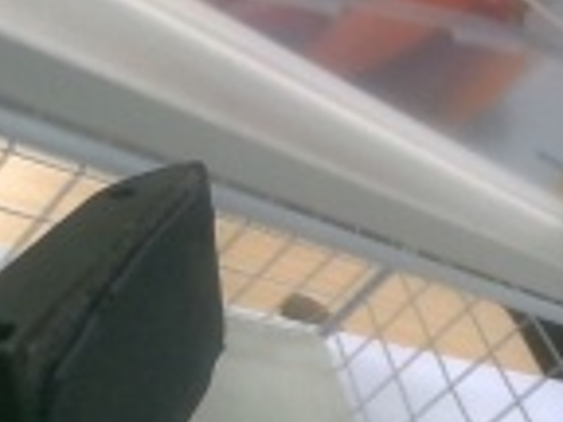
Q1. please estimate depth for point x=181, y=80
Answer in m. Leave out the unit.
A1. 0.125

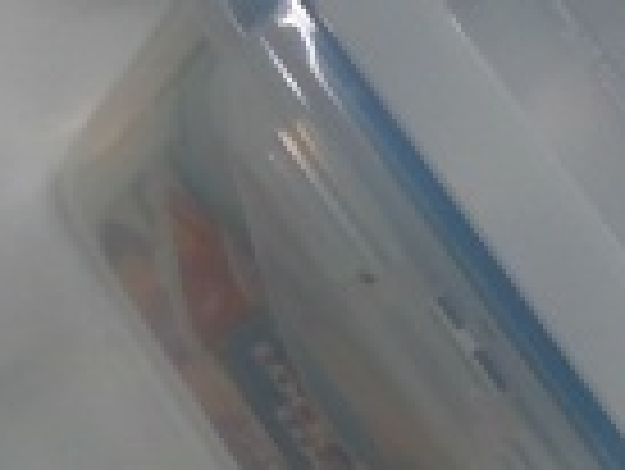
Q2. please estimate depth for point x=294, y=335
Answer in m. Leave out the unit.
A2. 0.129

